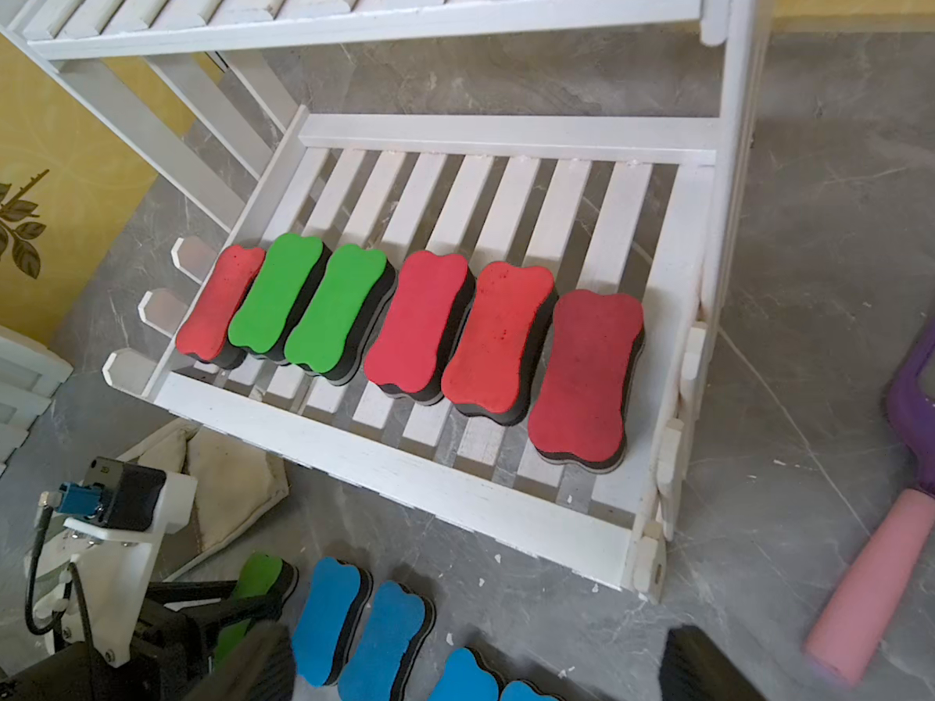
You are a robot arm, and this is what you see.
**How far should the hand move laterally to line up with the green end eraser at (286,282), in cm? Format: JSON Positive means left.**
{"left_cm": 10.4}

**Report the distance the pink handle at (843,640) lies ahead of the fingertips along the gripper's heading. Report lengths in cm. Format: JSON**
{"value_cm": 11.4}

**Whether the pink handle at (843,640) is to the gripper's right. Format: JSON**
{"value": true}

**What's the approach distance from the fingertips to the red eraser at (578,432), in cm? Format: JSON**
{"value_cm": 11.5}

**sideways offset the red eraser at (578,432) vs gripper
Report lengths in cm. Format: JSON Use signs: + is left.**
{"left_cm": -4.4}

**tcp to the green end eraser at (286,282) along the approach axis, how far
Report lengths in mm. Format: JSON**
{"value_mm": 222}

